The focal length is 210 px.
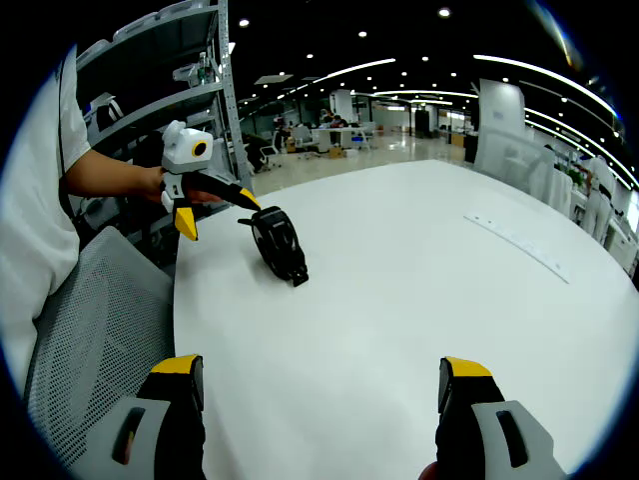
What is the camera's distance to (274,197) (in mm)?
599

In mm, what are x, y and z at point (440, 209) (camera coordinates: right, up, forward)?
(268, 100, 422)

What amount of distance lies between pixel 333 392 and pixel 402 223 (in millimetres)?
328

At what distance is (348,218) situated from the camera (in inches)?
16.88

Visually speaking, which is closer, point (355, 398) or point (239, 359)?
point (355, 398)

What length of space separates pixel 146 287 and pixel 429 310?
1.353ft

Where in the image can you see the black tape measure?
(277, 243)

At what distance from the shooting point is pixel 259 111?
4.735 m

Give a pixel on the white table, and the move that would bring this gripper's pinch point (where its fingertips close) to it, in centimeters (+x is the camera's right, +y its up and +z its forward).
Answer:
[420, 300], offset (11.1, 0.7, 10.1)

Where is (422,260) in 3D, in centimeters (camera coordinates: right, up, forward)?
(14.7, -1.0, 28.7)

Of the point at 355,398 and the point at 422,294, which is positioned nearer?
the point at 355,398

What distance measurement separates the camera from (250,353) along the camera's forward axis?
0.196 meters

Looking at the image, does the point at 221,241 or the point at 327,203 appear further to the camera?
the point at 327,203

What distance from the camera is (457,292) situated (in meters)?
0.224

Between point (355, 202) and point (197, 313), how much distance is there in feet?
1.349

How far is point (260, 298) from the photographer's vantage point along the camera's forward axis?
0.885 feet

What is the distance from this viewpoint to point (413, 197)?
493mm

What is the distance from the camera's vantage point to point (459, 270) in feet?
0.834

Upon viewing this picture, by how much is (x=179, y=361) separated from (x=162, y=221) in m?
1.161
